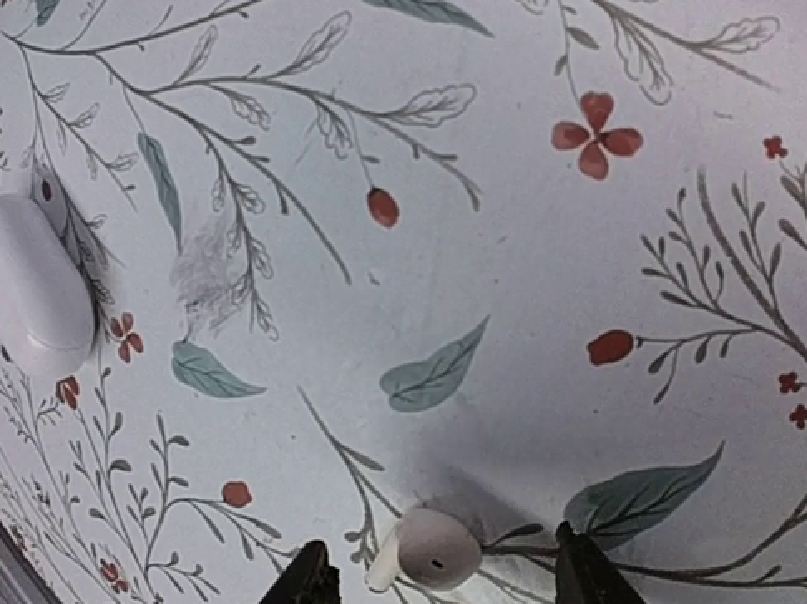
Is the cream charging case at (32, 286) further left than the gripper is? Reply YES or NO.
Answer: YES
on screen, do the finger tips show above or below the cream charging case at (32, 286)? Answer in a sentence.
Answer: The finger tips appear below the cream charging case at (32, 286) in the shot.
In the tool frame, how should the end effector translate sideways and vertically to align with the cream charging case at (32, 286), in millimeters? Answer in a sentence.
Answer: The in-plane displacement from the gripper axis to the cream charging case at (32, 286) amounts to 116 mm to the left and 28 mm up.
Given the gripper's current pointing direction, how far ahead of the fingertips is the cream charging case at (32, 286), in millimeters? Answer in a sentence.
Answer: Only counting the approach direction, the cream charging case at (32, 286) is forward of the fingertip plane by 56 mm.
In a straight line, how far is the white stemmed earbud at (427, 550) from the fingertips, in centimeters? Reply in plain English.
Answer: Straight-line range from the fingertips to the white stemmed earbud at (427, 550): 1 cm.
